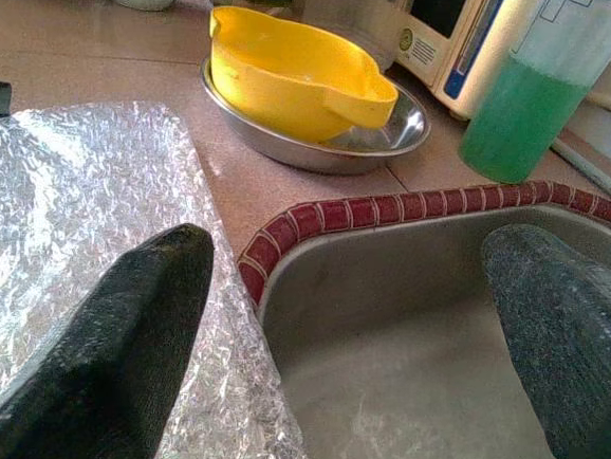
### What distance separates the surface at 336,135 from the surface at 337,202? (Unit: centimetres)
5.2 cm

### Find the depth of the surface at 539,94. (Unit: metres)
0.275 m

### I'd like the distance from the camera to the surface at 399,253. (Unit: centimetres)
28.7 cm

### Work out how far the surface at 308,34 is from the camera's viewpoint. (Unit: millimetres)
306 mm

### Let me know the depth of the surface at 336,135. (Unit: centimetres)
27.9 cm

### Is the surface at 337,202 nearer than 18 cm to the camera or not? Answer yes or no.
no

